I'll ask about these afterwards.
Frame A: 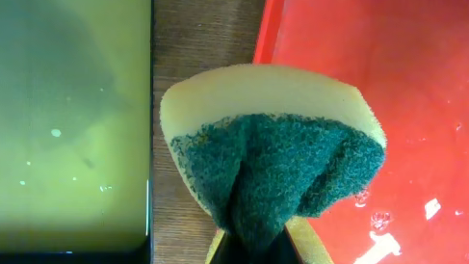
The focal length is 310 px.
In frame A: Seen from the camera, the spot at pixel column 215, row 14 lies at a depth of 7.6 in.
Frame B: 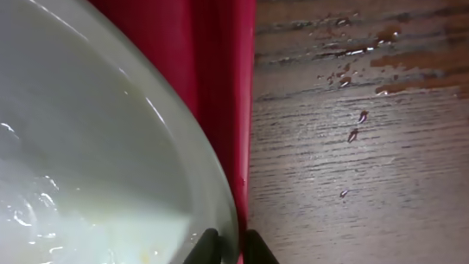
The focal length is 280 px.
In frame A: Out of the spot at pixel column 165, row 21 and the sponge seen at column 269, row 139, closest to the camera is the sponge seen at column 269, row 139.
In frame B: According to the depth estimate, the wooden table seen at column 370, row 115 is 3.8 in from the camera.
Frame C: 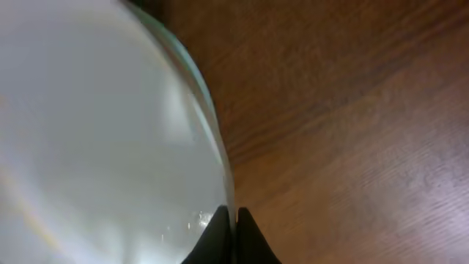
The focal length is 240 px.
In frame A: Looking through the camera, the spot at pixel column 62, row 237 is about 8.5 in away.
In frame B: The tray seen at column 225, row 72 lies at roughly 3.2 in from the camera.
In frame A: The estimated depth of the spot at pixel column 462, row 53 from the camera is 8.2 in.
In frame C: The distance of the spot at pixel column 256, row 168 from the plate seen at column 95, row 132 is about 4.2 in.
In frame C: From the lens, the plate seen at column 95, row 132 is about 6.1 in away.
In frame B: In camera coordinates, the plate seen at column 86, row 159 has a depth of 3.5 in.
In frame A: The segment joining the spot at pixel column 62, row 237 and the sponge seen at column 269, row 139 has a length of 8.0 in.
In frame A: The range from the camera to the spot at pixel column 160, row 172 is 8.5 in.
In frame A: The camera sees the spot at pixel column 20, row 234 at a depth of 8.4 in.
